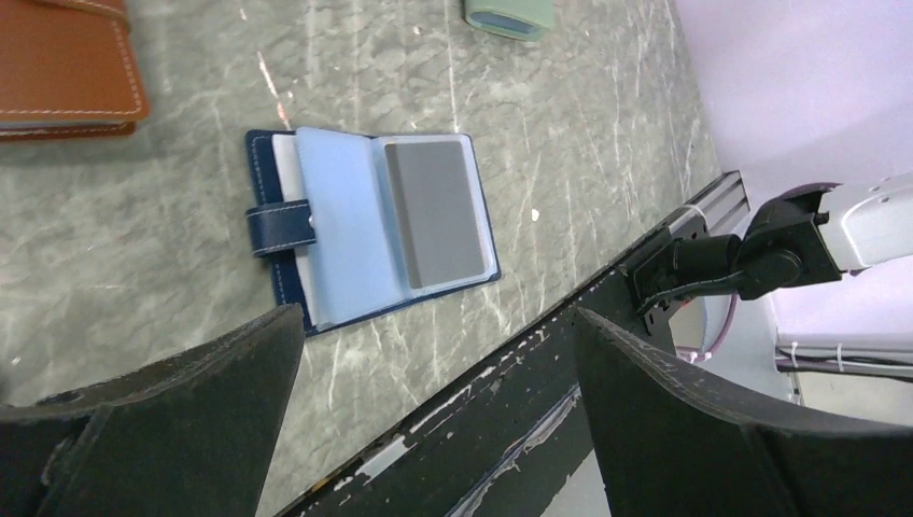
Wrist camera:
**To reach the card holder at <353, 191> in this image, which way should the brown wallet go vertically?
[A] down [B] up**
[A] down

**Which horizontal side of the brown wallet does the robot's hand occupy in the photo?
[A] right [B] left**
[A] right

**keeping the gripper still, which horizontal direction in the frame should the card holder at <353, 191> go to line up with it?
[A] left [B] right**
[B] right

